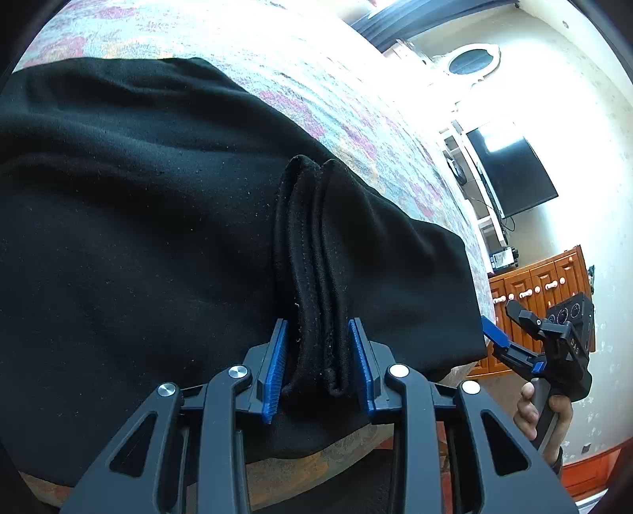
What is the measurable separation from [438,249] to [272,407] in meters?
0.21

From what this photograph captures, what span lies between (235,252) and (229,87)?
13.0cm

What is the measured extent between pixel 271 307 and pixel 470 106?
268.1cm

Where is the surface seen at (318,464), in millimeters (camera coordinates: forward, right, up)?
(107, 1, -118)

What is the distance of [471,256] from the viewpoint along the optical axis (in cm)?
52.6

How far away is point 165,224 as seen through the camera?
0.302 feet

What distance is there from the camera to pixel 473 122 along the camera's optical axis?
5.343 feet

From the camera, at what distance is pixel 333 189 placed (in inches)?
5.40

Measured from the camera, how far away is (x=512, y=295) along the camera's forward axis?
1083 millimetres

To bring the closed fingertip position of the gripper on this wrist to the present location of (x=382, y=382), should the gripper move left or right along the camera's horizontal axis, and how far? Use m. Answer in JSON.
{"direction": "right", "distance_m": 0.022}

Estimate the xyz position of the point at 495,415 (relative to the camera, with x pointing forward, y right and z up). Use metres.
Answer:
(0.045, 0.052, -0.043)

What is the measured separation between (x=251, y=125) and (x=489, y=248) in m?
1.76

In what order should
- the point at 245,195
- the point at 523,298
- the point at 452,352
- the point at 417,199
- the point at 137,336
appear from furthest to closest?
the point at 523,298 → the point at 417,199 → the point at 452,352 → the point at 245,195 → the point at 137,336

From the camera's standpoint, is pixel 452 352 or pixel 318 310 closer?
pixel 318 310

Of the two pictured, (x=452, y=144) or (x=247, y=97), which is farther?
(x=452, y=144)

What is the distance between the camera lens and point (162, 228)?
0.09 metres

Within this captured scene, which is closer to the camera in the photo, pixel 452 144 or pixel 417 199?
pixel 417 199

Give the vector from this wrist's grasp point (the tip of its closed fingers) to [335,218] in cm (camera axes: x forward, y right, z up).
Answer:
(0.6, 1.0, 6.2)

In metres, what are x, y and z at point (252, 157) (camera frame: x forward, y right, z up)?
(0.134, -0.040, 0.067)

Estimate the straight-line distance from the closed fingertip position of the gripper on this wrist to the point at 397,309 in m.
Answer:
0.06

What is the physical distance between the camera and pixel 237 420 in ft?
0.20

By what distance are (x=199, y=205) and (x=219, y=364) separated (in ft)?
0.24

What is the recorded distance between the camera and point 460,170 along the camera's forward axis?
1.57 meters

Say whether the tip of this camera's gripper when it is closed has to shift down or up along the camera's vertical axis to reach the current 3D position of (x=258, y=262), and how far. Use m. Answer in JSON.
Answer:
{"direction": "up", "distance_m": 0.036}

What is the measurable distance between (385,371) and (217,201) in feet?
0.35

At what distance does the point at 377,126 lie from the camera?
32.8 cm

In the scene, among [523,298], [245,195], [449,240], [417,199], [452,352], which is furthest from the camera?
[523,298]
